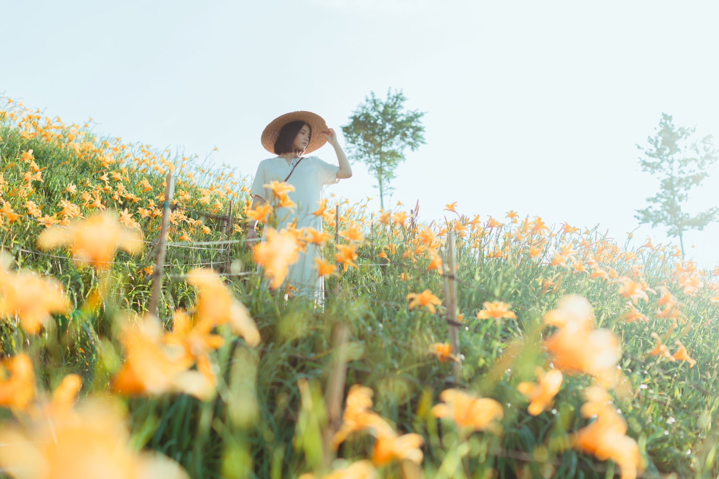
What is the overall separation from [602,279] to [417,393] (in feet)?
10.5

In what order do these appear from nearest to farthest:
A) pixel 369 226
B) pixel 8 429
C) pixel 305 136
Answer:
pixel 8 429 < pixel 305 136 < pixel 369 226

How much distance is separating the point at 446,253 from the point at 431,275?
25.6 inches

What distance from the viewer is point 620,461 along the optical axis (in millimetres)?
1054

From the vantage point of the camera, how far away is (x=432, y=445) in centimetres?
132

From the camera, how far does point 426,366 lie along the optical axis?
173 centimetres

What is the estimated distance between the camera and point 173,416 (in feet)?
4.42

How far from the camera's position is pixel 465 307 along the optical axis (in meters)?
2.67

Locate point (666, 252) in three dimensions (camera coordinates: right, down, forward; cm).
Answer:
(401, 17, 548)

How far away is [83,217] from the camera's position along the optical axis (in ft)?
11.5

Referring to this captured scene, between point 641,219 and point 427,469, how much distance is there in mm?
19622

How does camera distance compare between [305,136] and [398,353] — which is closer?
[398,353]

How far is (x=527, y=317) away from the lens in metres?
2.55

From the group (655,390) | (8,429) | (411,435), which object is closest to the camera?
(411,435)

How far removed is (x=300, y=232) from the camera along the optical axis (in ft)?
5.55

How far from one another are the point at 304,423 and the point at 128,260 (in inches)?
105

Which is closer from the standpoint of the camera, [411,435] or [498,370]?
[411,435]

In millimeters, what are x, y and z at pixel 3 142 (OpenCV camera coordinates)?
(-3958, -1073, 4652)

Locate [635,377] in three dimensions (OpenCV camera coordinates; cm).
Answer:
(137, 68, 208)

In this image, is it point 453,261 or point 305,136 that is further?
point 305,136

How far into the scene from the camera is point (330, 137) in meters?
3.33

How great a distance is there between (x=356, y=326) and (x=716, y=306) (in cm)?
485

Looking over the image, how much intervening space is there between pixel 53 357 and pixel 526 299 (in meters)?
2.93
